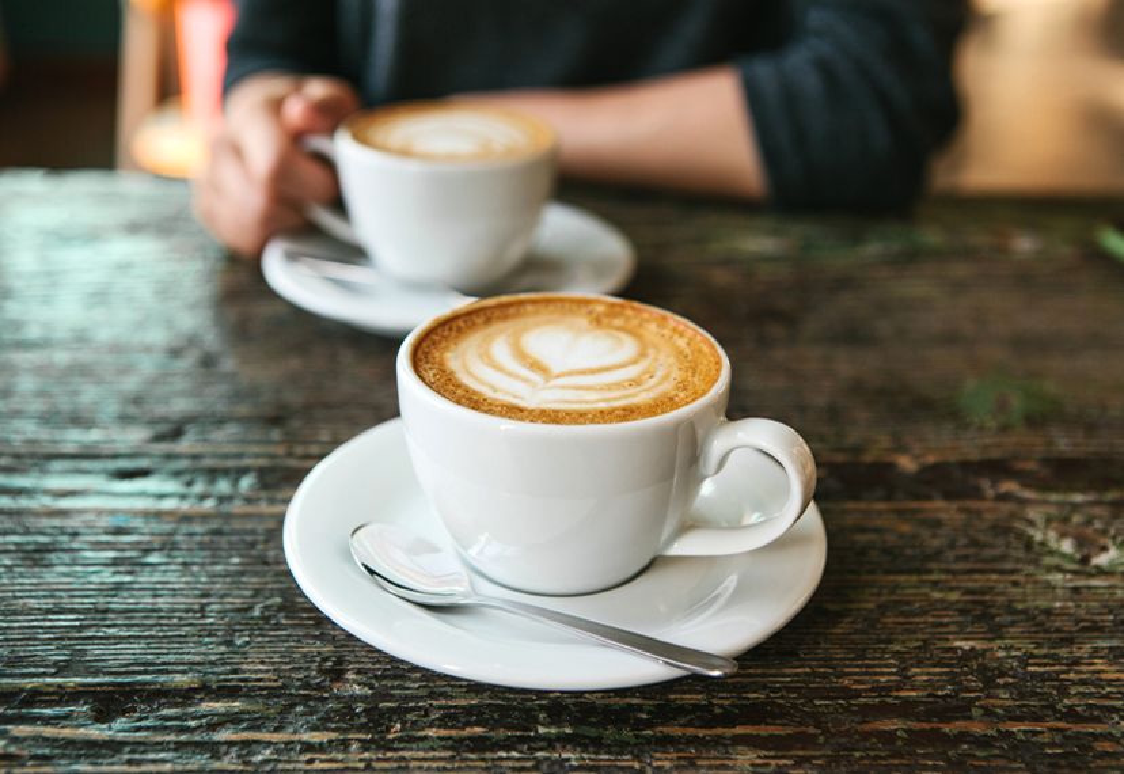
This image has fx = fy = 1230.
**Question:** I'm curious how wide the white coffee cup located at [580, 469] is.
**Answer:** 83 mm

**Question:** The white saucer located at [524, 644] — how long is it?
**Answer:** 146 mm

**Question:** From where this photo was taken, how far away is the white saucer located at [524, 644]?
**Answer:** 322 mm

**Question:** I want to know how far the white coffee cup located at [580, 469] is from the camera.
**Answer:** 333 mm

